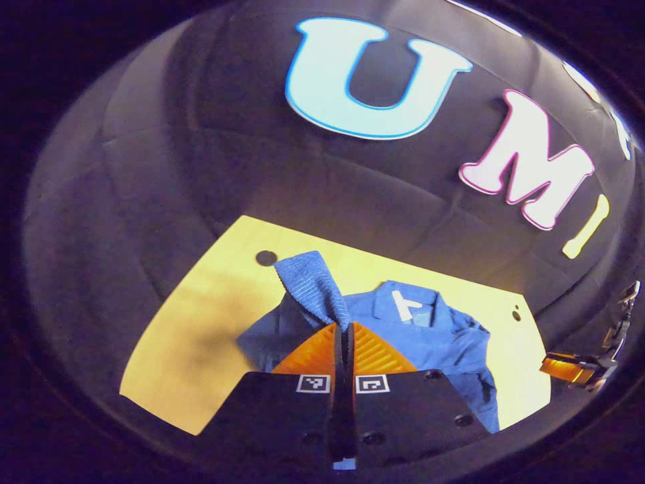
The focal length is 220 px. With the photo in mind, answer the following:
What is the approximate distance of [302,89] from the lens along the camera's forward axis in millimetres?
306

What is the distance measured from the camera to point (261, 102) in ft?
1.148

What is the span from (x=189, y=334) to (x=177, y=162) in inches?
20.38

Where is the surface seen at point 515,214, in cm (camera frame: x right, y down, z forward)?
(46.8, -8.1, 36.3)

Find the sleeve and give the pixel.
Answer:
(312, 286)

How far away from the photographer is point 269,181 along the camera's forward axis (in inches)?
19.70

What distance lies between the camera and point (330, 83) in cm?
29.0

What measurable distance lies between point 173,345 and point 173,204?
19.11 inches

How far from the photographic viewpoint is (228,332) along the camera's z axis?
331 mm

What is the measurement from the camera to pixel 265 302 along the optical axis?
1.349 feet

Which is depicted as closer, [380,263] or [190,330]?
[190,330]

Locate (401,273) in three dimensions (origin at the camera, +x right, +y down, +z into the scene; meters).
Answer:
(0.218, 0.098, 0.561)

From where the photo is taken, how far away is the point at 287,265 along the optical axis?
6.95 inches

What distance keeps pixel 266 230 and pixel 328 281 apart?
465mm

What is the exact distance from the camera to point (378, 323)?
0.389m

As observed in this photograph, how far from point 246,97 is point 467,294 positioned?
2.726 feet

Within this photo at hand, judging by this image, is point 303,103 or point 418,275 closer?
point 303,103

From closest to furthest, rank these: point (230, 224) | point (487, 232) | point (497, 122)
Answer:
point (497, 122)
point (487, 232)
point (230, 224)
